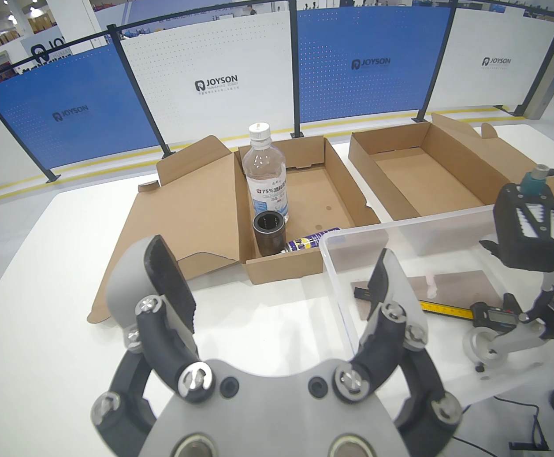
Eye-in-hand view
How far does the camera sit from the blue spray can located at (309, 242) in mm? Answer in JSON.
=> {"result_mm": 330}
how far apart the black cylinder located at (269, 232) and the blue spray can located at (309, 242)
Report lengths in mm. Answer in JSON.
=> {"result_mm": 65}
What is the distance between the camera and the black-and-yellow digital caliper located at (441, 306) in mm? Answer in JSON.
=> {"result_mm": 283}
In this picture, how far from the camera is the black cylinder located at (269, 232) in mm? Answer in JSON.
=> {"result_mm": 316}
Could you estimate how far the spot at pixel (77, 322) is from the camera in mm? Answer in JSON.
=> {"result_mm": 314}
